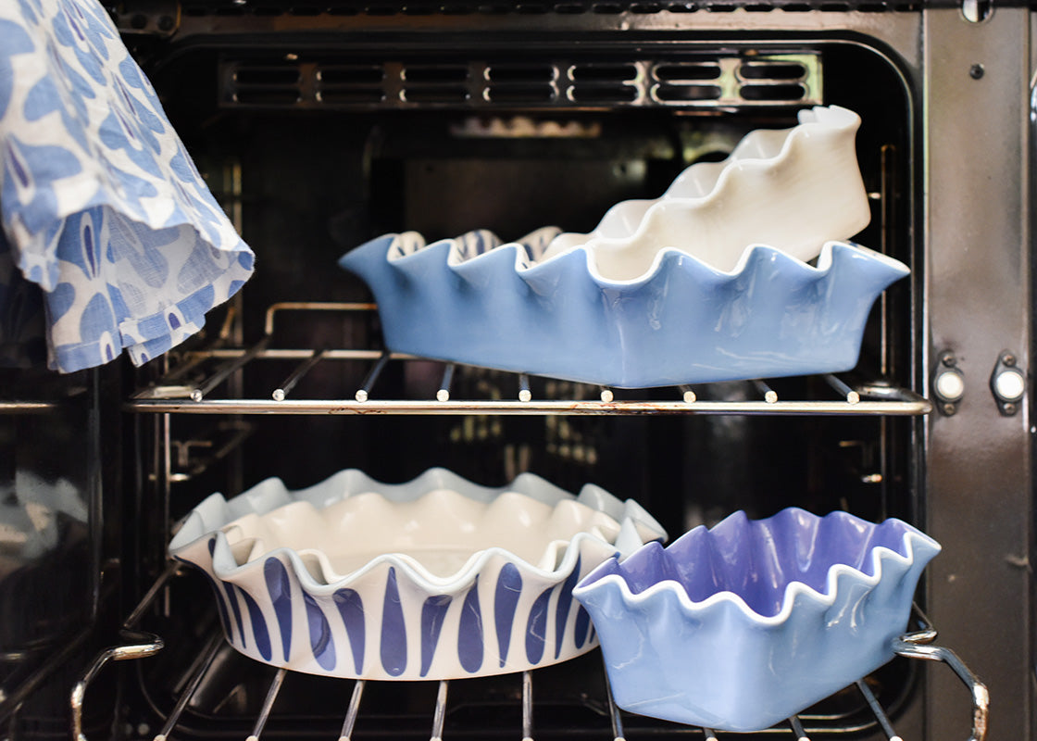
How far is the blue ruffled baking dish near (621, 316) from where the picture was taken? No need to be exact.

about 696 mm

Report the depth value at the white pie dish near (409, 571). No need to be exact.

about 686 mm

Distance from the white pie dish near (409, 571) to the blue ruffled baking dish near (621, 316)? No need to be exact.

about 173 mm

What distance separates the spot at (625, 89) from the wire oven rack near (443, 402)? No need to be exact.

about 218 mm

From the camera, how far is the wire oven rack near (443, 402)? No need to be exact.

about 711 mm

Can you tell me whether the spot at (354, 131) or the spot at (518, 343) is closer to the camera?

the spot at (518, 343)

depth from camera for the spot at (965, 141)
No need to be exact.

about 737 mm

